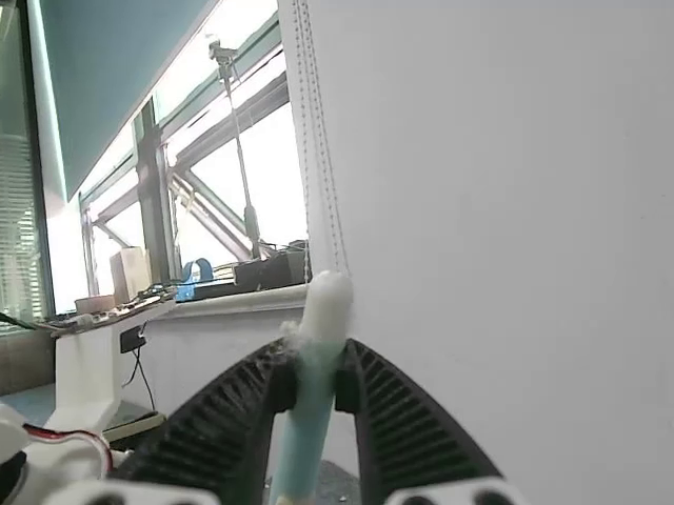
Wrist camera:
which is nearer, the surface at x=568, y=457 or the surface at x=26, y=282 The surface at x=568, y=457.
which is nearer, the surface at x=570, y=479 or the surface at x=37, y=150 The surface at x=570, y=479.
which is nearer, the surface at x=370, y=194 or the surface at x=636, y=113 The surface at x=636, y=113.
